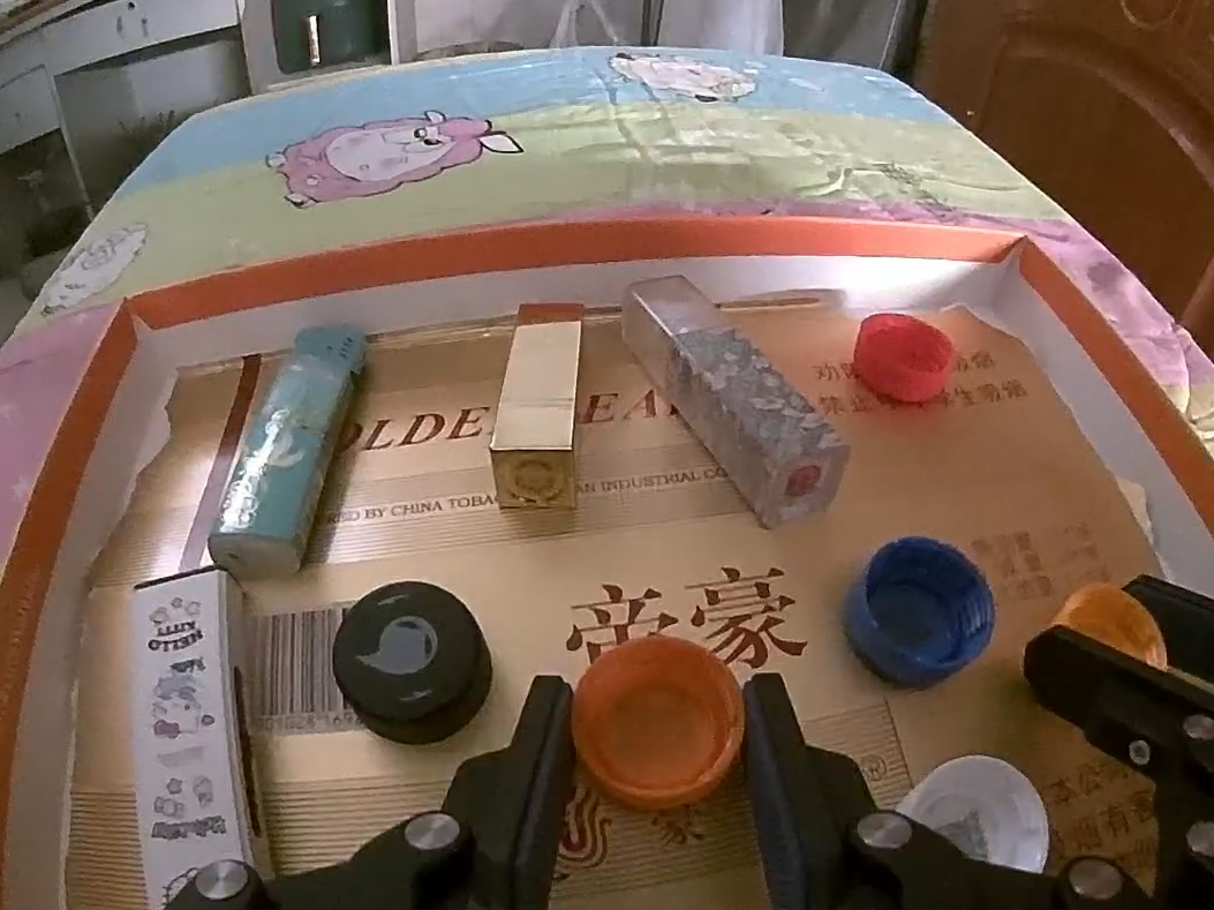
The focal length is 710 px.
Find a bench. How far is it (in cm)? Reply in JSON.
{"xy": [784, 168], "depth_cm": 29.9}
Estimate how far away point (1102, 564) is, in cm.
16.4
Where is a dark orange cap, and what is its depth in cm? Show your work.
Location: (658, 722)
Edge pixels: (659, 634), (659, 812)
Apparent size = 812 − 634 = 178 px
Real size ≈ 3.1 cm
Distance from the camera = focal length × real size ÷ apparent size = 710 × 3.1 ÷ 178 = 12.4 cm
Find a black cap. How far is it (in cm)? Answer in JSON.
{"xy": [412, 657], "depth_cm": 12.0}
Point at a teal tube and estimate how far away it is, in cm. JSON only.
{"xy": [289, 451], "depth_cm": 14.9}
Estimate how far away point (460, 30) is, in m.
1.512
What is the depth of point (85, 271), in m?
0.230
